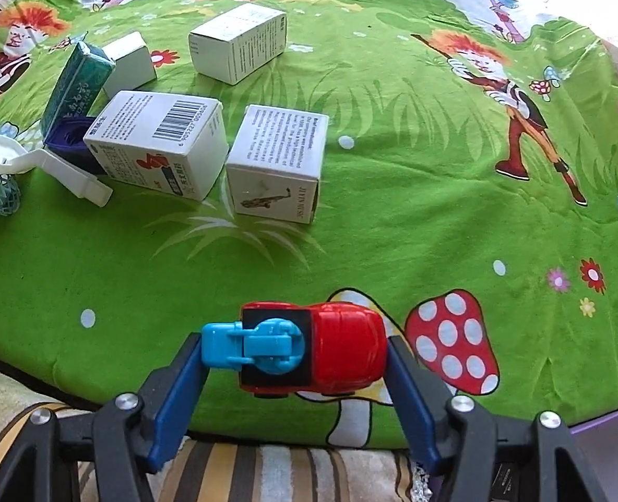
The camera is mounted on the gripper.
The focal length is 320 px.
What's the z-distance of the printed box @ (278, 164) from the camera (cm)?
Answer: 13.0 cm.
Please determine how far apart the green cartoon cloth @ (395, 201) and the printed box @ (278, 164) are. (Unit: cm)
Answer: 7.8 cm.
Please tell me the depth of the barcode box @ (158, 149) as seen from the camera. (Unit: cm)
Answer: 12.9 cm.
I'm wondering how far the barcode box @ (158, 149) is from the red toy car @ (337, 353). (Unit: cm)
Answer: 11.4 cm.
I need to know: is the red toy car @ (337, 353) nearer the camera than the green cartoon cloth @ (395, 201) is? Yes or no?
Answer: Yes.
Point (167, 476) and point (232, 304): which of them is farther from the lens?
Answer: Point (232, 304).
